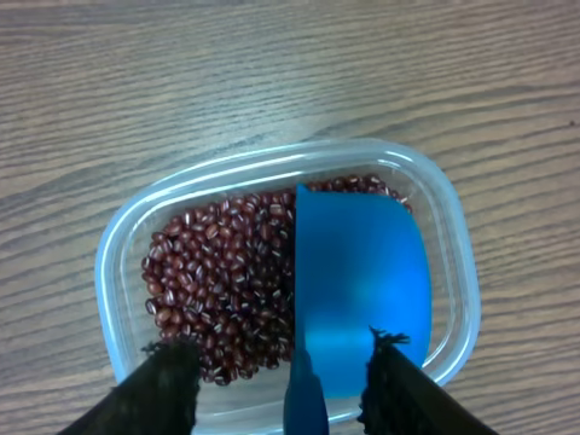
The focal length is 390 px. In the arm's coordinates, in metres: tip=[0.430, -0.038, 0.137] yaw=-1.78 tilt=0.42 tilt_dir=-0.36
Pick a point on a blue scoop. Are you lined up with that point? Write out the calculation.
Blue scoop: pixel (361, 285)
Spot straight below the gripper: (274, 282)
Gap right in the picture: about 0.027 m
Gap up in the picture: about 0.011 m
Picture right, in the arm's axes = (cos(yaw), sin(yaw)) = (cos(-1.78), sin(-1.78)) = (-0.208, -0.978)
Picture up, in the arm's axes = (-sin(yaw), cos(yaw)) = (0.978, -0.208)
Move = gap right * picture right + gap up * picture up = 0.027 * (-0.208, -0.978) + 0.011 * (0.978, -0.208) = (0.005, -0.029) m
Target = tip + move = (0.430, -0.038) + (0.005, -0.029) = (0.435, -0.067) m
Length of the move = sqrt(0.005^2 + (-0.029)^2) = 0.029 m
Lined up (within 0.02 m)? 0.029 >= 0.02, so no
